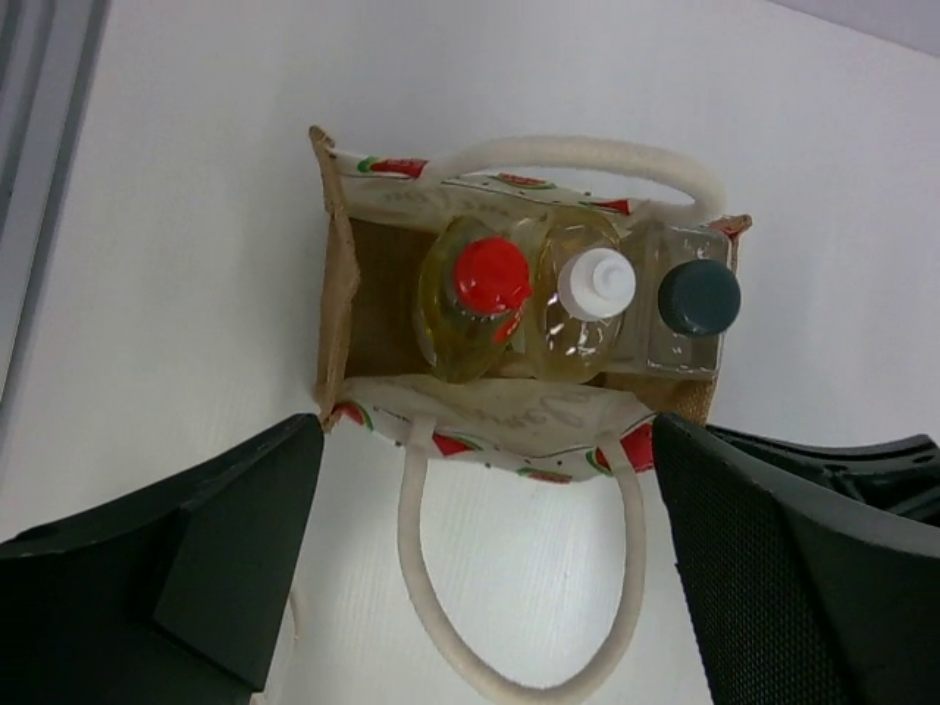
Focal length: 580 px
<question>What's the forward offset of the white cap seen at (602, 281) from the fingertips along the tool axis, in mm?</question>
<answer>97</answer>
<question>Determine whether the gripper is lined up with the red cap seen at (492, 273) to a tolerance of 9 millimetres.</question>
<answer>nope</answer>
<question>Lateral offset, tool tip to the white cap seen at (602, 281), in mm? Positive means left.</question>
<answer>-51</answer>
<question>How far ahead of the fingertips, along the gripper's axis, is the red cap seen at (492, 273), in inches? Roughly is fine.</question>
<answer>3</answer>
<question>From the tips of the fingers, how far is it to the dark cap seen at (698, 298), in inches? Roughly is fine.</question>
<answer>6</answer>
